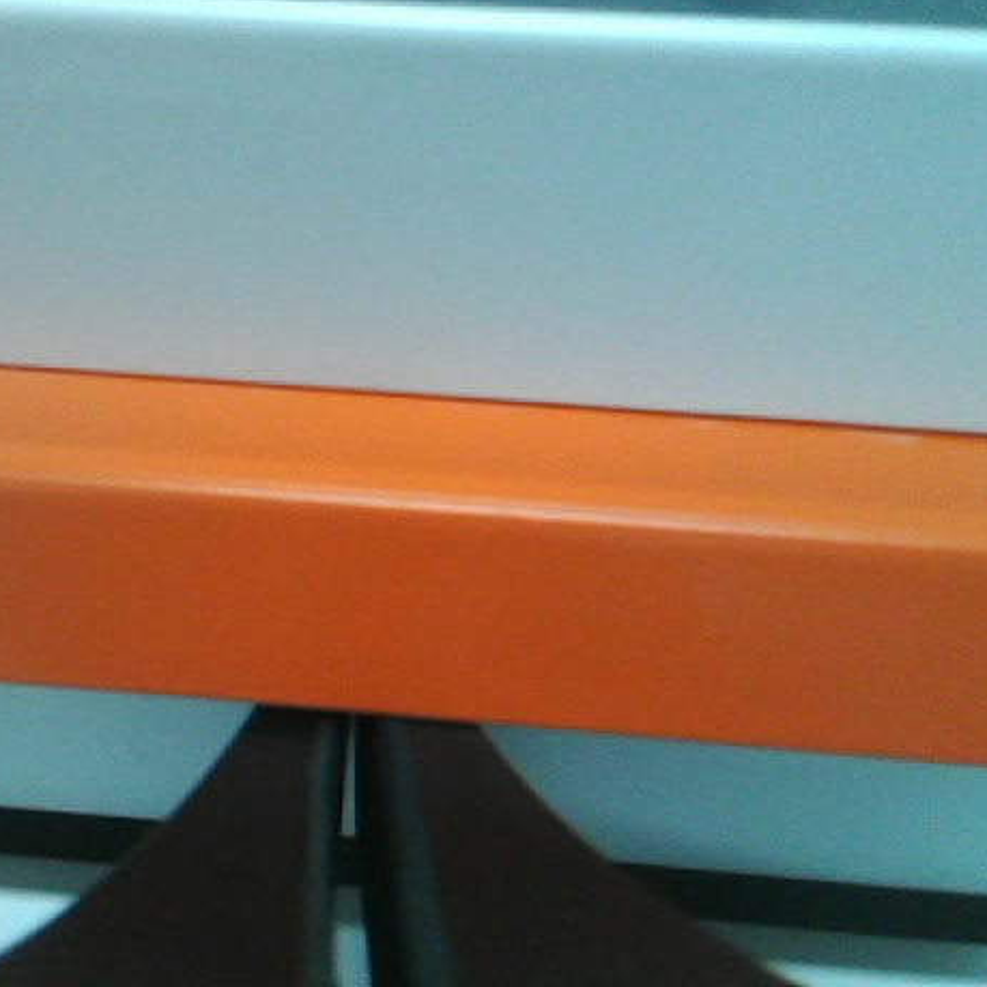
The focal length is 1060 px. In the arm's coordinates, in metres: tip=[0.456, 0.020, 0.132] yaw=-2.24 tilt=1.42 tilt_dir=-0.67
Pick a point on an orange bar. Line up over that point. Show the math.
Orange bar: at (355, 579)
Going straight down, the gripper lands at: (361, 704)
Gap right in the image ≈ -0.002 m
Gap up in the image ≈ -0.017 m, after correcting for the viewing angle (in raw pixels, the point is above the landing spot)
Image right, in the arm's axes = (cos(yaw), sin(yaw)) = (cos(-2.24), sin(-2.24)) = (-0.620, -0.784)
Image up, in the arm's axes = (-sin(yaw), cos(yaw)) = (0.784, -0.620)
Move = gap right × image right + gap up × image up = -0.002 × (-0.620, -0.784) + (-0.017) × (0.784, -0.620) = (-0.012, 0.012) m
New position = tip + move = (0.456, 0.020) + (-0.012, 0.012) = (0.444, 0.032) m
Distance to move = √((-0.012)² + 0.012²) = 0.017 m
Lined up to begin with (within 0.02 m)? 0.017 < 0.02, so yes
